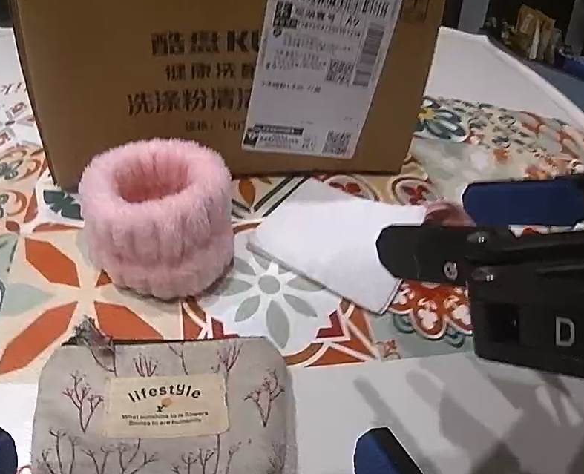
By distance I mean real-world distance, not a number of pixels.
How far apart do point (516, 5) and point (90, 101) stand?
9.092 ft

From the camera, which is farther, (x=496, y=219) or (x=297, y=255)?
(x=297, y=255)

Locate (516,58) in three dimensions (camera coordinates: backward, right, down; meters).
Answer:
(-2.027, 1.190, -0.936)

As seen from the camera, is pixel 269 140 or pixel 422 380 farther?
pixel 269 140

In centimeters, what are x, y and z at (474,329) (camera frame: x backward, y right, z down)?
(-8.8, 3.9, 1.7)

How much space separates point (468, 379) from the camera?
20.2 cm

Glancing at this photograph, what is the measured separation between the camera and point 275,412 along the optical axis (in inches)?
6.06

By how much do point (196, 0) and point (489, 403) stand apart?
0.234 meters

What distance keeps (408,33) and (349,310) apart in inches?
6.23

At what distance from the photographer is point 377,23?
0.230 metres

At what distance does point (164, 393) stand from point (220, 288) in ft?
0.221

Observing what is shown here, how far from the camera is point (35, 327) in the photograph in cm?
18.4

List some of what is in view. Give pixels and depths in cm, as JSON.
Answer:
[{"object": "open cardboard box", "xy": [228, 47], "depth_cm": 22.1}, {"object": "fluffy pink wristband", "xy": [155, 231], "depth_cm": 17.9}, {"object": "folded white cloth", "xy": [332, 245], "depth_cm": 24.4}]

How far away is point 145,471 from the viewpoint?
0.414 ft

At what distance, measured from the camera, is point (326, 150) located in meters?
0.283

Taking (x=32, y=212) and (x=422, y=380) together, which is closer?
(x=422, y=380)

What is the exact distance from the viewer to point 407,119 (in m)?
0.282

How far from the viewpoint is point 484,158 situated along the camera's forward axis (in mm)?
364
